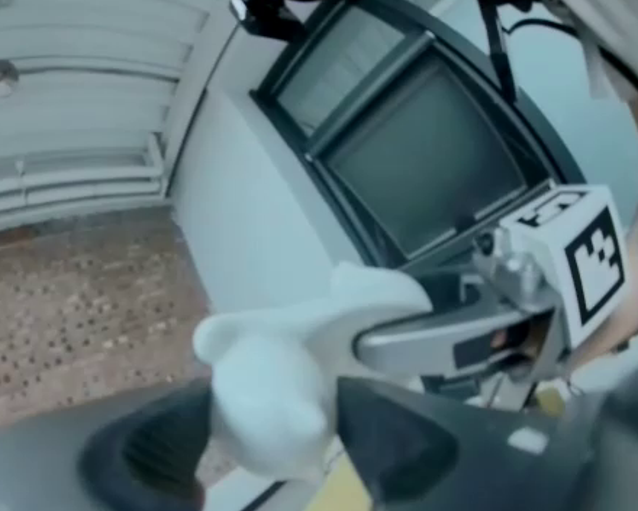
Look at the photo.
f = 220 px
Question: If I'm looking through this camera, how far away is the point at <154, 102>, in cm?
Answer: 120.0 cm.

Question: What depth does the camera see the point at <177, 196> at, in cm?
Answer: 169.7 cm.

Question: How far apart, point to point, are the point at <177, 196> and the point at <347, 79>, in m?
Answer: 1.643 m.

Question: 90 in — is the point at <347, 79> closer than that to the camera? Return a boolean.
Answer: True

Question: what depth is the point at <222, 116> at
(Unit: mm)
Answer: 1194 mm.

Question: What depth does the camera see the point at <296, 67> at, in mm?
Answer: 1332 mm.

